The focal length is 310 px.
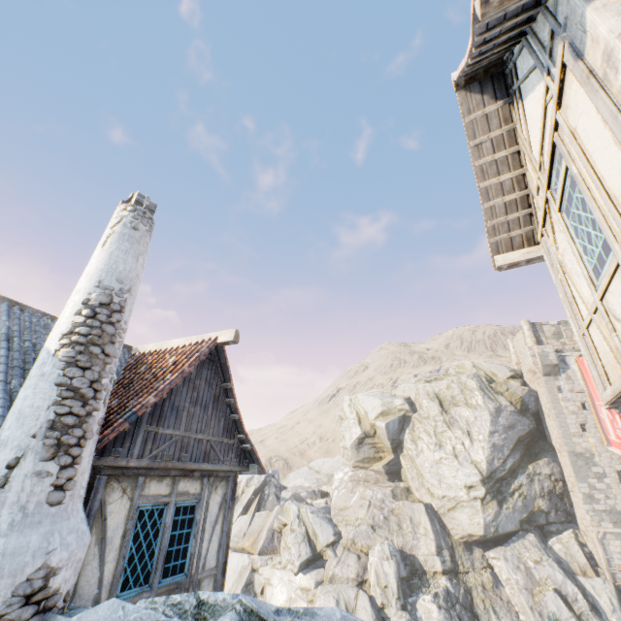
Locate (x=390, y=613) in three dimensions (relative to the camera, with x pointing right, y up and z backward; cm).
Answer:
(538, -2039, -2088)

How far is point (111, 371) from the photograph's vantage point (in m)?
5.03

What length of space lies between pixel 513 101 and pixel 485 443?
29401 millimetres

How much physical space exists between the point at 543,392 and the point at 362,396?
1832cm

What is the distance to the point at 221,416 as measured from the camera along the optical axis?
7.72 meters

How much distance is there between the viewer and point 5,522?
3588 millimetres

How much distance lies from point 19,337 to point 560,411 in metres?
36.4

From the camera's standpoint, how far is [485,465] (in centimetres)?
2661

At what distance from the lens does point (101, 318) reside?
5.04m

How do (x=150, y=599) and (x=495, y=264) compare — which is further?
(x=495, y=264)

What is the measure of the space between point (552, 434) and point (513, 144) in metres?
32.3

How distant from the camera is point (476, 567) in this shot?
78.1 ft

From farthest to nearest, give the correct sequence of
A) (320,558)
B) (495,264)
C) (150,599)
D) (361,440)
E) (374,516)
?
(361,440) → (374,516) → (320,558) → (495,264) → (150,599)

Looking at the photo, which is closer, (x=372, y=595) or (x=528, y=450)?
(x=372, y=595)

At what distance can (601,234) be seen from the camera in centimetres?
335

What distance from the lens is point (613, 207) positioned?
2904 mm

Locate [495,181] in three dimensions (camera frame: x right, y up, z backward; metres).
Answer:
(3.66, 2.55, -6.16)

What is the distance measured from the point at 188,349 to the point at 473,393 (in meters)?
31.3

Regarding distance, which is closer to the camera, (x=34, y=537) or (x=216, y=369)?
(x=34, y=537)

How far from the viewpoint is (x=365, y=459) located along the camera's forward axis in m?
33.9

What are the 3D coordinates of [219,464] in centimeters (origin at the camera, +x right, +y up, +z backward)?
(-214, -363, -732)

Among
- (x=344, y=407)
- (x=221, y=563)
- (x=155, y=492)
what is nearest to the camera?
(x=155, y=492)

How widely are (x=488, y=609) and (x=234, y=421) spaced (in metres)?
26.6
